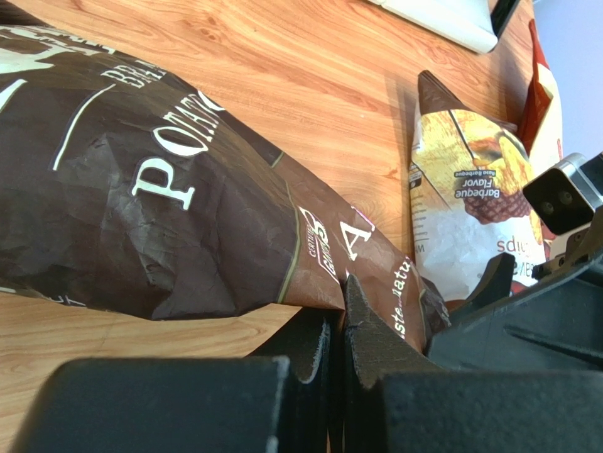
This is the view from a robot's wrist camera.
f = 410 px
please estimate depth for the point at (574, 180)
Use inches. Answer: Approximately 9.0 inches.
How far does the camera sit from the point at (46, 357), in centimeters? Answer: Approximately 18.9 centimeters.
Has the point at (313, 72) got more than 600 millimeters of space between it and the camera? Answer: No.
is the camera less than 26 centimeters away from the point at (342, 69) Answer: No.
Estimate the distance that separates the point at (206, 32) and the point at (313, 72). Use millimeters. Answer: Approximately 90 millimeters.
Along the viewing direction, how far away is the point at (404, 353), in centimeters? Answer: Approximately 7.9 centimeters.
